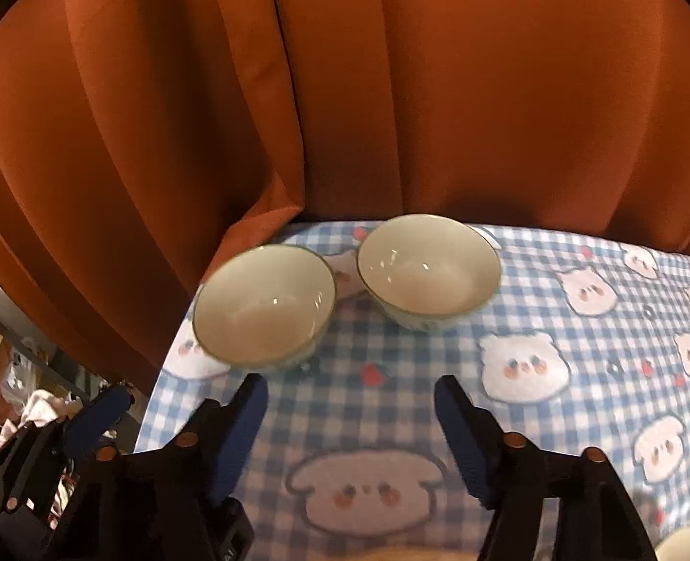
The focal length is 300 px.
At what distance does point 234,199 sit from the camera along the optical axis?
44.4cm

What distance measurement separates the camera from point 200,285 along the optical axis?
13.98 inches

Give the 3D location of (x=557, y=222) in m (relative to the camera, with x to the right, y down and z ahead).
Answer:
(0.312, -0.092, 0.357)

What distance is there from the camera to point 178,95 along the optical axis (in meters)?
0.272

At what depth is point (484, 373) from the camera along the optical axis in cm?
24.4

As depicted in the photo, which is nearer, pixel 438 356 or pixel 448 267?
pixel 438 356

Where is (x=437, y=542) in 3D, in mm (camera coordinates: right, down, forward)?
(69, 193, 151)

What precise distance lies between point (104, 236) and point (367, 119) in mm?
418

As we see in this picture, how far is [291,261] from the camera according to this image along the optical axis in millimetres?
272

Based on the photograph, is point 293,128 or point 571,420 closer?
point 571,420

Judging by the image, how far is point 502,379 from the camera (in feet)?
0.777

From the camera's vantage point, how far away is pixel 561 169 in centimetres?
29.2

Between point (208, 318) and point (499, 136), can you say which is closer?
point (208, 318)

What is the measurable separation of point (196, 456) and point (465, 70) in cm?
34.3

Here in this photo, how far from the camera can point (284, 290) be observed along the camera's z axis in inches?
11.02

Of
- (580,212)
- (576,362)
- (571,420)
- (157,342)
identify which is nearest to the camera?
(571,420)

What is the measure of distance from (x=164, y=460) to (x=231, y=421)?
2.5cm

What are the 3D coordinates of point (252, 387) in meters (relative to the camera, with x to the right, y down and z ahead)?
(-0.033, 0.037, 0.098)

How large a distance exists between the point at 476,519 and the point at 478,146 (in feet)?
1.203

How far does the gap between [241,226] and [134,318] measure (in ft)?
1.195

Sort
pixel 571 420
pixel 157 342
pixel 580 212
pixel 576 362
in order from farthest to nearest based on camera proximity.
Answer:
pixel 157 342 > pixel 580 212 > pixel 576 362 > pixel 571 420

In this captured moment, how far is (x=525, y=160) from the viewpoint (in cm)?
29.6

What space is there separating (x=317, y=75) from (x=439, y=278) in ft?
0.756
